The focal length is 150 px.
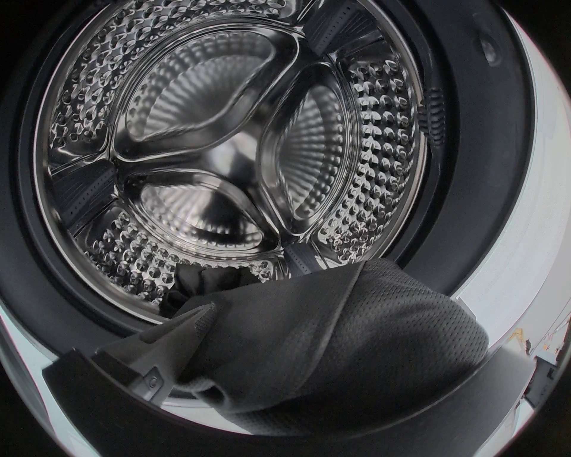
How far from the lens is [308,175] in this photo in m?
0.309

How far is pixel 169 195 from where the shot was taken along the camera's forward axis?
0.260m

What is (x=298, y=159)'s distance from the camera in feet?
0.918

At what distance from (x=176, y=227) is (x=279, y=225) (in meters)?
0.235

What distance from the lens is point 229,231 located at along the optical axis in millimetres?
350

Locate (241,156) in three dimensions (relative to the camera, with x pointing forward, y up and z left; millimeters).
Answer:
(231, 117, 70)

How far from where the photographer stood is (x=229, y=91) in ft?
0.603

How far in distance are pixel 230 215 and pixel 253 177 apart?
10.5 centimetres

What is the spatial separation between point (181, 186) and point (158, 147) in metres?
0.082

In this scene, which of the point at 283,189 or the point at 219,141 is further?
the point at 283,189

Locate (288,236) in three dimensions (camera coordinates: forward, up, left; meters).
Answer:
(0.376, -0.019, -0.008)

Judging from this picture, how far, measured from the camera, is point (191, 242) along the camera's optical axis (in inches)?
12.85

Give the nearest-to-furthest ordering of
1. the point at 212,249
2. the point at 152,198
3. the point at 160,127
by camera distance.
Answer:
the point at 160,127, the point at 152,198, the point at 212,249

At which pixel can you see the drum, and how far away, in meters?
(238, 149), 0.225 meters

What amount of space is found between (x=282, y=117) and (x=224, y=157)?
0.377 ft

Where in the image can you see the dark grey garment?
[357, 345]

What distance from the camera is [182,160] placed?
0.217 meters

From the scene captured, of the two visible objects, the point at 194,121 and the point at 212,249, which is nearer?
the point at 194,121

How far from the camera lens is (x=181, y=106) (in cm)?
17.5
